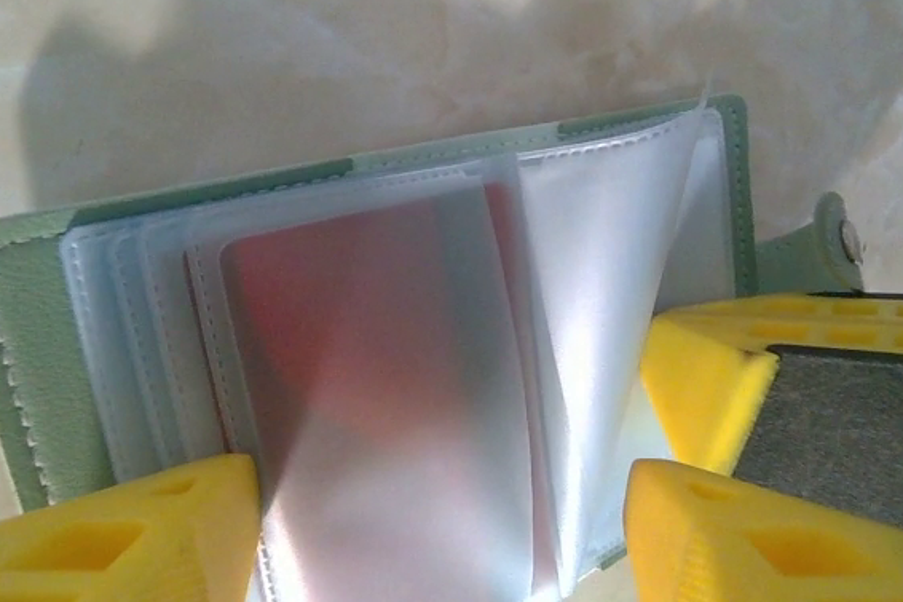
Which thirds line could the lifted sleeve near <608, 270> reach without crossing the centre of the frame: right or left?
right
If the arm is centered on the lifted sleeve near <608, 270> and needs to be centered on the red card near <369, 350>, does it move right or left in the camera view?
left
